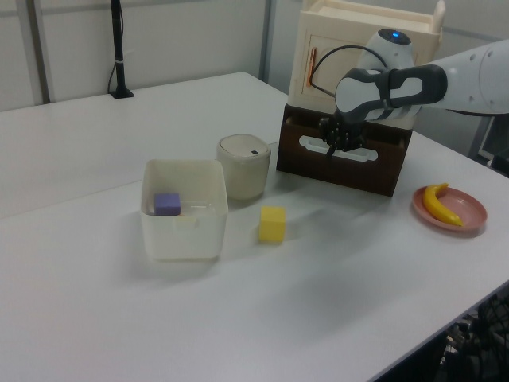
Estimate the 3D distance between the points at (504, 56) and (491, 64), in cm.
2.0
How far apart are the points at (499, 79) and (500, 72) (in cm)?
1.1
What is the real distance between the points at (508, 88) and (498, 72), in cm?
2.7
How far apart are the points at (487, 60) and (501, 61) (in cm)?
2.5
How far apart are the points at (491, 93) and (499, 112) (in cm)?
4.3
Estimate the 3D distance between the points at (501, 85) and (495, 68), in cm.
2.7
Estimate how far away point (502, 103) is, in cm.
70.2
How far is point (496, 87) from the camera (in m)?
0.69
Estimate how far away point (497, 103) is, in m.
0.71
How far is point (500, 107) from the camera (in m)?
0.71
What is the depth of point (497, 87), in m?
0.69
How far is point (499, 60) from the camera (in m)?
0.69
